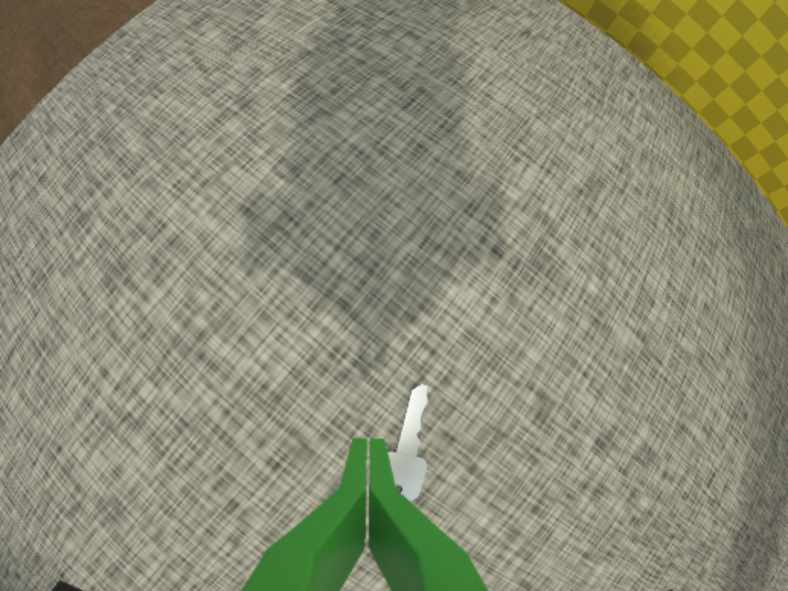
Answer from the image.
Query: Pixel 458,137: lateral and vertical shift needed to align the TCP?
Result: right by 0.043 m; up by 0.114 m
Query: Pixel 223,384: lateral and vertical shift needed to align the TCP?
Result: left by 0.058 m; up by 0.007 m
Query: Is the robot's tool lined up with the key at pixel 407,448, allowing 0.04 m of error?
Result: yes
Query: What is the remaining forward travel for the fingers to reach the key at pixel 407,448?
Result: about 0.037 m
